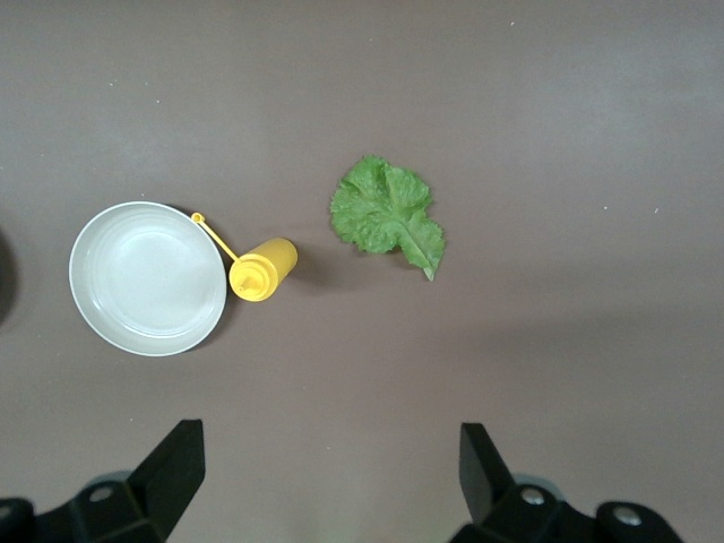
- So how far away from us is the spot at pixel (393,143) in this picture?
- ~53.2 cm.
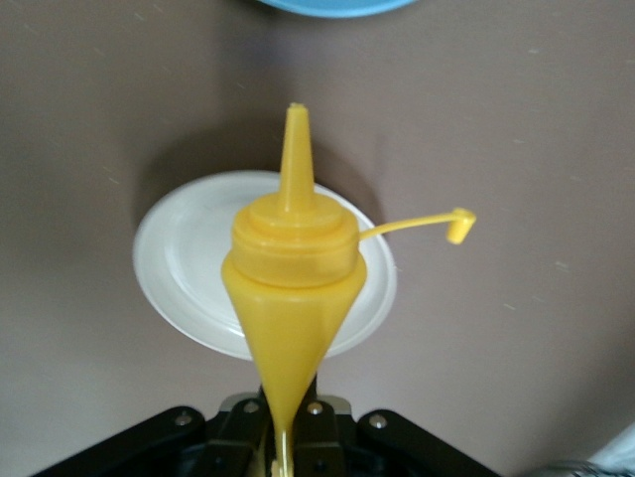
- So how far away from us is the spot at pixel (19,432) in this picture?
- ~51.5 cm.
